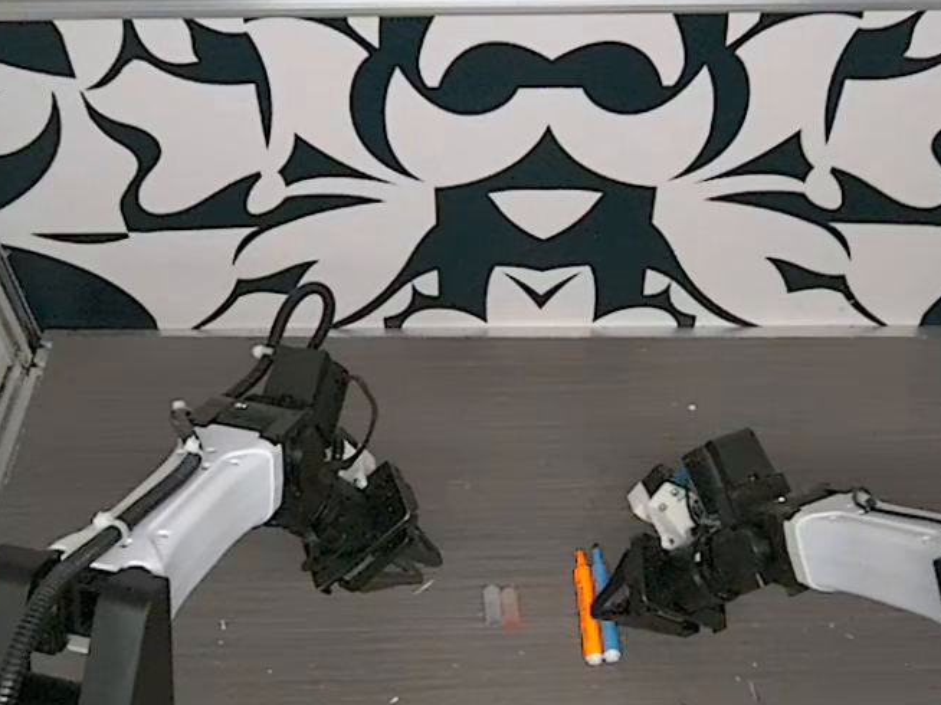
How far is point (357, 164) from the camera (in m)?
1.114
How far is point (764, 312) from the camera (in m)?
1.263
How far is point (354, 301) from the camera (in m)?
1.246
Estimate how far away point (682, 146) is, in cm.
109.5
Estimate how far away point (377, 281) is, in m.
1.223
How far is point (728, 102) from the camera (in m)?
1.062
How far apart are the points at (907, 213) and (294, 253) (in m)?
0.658
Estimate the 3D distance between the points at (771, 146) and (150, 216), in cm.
64.8
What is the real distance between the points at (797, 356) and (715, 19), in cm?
39.8
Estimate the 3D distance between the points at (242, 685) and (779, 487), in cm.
49.6
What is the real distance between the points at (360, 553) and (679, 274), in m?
0.561
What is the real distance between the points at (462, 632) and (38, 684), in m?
0.500
